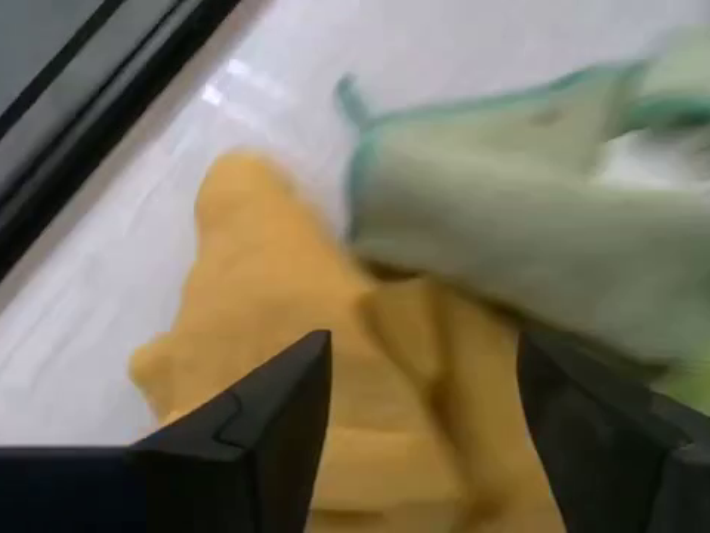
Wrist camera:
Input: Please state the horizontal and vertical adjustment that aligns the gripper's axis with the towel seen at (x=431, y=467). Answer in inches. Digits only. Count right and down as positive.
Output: [0.1, 1.6]
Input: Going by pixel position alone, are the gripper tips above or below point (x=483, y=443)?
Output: above
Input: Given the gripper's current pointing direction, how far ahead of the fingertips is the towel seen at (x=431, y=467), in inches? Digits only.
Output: 0.3
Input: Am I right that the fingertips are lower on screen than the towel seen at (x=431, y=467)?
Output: no
